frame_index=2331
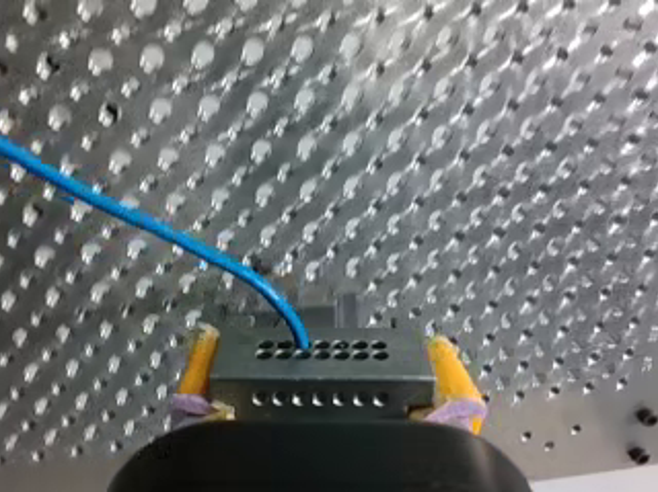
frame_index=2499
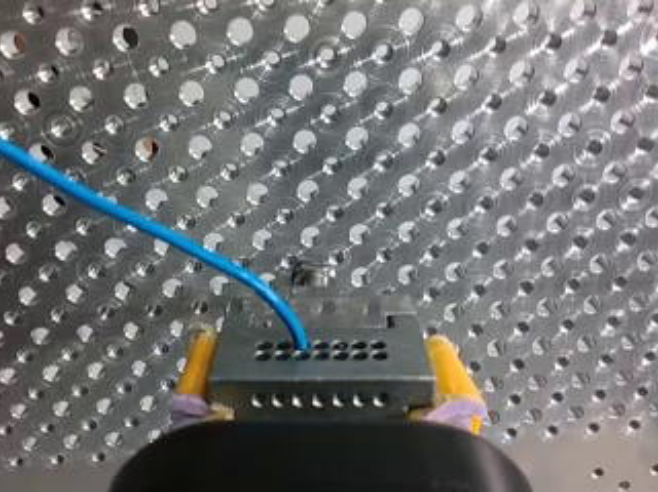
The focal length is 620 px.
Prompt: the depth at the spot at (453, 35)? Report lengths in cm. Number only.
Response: 22.4

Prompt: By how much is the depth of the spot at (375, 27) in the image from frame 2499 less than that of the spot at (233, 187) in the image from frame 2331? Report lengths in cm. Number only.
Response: 5.3

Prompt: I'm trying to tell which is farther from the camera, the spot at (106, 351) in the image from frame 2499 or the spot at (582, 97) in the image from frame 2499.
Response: spot at (106, 351) in the image from frame 2499

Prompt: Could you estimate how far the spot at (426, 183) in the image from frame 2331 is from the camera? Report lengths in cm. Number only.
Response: 28.6

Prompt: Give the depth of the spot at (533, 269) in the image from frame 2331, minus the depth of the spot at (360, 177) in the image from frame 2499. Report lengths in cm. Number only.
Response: 7.0

